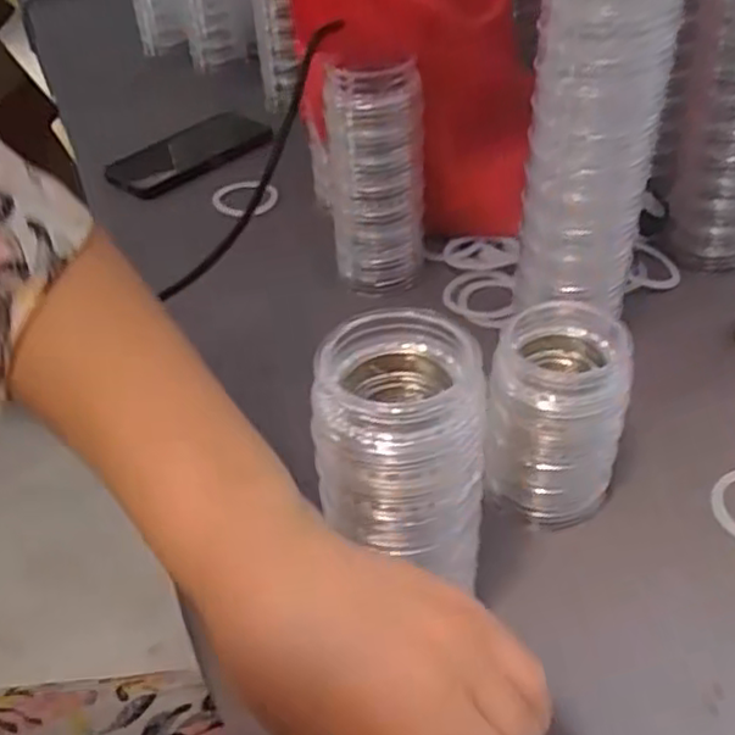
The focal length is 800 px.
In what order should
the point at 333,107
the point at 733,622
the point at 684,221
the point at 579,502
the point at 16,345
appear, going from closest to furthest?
the point at 16,345, the point at 733,622, the point at 579,502, the point at 333,107, the point at 684,221

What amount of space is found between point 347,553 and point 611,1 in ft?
0.991

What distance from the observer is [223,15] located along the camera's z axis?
98.3 centimetres

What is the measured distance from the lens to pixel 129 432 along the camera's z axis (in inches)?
10.36

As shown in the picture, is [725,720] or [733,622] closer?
[725,720]

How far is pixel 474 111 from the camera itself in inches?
25.63

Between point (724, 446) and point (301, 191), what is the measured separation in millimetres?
445

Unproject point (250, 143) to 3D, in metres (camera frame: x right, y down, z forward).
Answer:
(-0.118, -0.218, 0.818)

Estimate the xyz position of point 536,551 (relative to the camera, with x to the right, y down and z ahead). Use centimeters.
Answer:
(9.2, 10.2, 43.0)

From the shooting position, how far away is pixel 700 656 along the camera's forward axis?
367mm

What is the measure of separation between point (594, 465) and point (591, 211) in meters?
0.148

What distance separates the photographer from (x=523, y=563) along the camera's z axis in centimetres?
42.7

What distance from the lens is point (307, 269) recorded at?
692 mm

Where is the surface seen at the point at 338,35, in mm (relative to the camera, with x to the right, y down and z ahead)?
(-21, -216, 555)

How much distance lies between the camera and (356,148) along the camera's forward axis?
1.824 ft

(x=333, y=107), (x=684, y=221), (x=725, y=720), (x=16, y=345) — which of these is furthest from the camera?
(x=684, y=221)

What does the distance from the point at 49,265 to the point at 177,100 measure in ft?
3.528

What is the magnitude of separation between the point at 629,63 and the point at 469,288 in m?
0.245

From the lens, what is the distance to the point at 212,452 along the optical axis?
0.847ft

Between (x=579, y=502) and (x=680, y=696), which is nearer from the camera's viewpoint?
(x=680, y=696)

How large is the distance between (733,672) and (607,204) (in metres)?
0.254

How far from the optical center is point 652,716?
0.346 meters

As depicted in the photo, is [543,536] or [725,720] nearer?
[725,720]
